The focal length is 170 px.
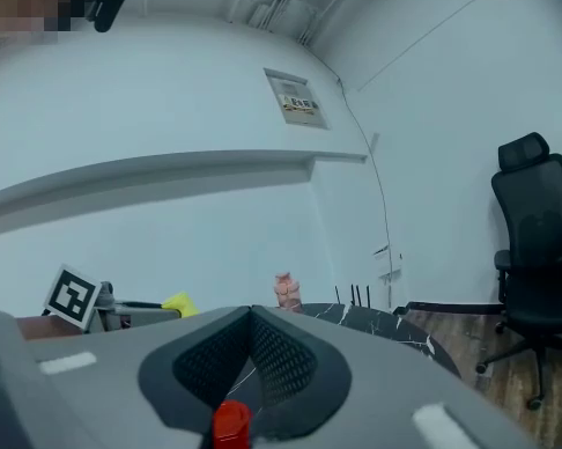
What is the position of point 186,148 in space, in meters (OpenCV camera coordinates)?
(-0.401, -0.334, 0.647)

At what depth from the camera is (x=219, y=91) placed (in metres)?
0.787

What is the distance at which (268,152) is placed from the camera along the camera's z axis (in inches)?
35.61

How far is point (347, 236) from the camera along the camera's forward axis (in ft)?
3.799

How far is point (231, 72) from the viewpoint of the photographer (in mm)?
862

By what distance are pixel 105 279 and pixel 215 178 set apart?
0.725 meters

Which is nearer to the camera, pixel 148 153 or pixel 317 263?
pixel 148 153

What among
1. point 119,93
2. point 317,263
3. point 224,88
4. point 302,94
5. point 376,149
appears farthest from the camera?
point 376,149

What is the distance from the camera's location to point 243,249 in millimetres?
878

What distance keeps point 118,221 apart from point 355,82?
6.950 ft

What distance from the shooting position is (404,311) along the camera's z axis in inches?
54.33

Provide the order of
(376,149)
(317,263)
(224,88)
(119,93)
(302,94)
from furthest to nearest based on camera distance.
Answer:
(376,149) → (302,94) → (317,263) → (224,88) → (119,93)

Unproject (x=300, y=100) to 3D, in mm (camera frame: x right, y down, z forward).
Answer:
(177, -962, 1193)

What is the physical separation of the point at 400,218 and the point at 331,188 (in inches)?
28.81

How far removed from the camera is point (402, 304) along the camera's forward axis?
1.395 m

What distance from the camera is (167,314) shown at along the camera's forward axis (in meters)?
0.199

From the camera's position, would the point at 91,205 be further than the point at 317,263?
No

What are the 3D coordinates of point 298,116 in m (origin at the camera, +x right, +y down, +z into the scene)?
(0.148, -0.771, 1.137)

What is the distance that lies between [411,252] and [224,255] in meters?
1.468

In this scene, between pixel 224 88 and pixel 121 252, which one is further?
pixel 224 88

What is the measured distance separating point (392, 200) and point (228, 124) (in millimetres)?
1399

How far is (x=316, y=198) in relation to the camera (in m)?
1.196

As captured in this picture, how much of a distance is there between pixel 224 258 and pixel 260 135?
67.3 centimetres
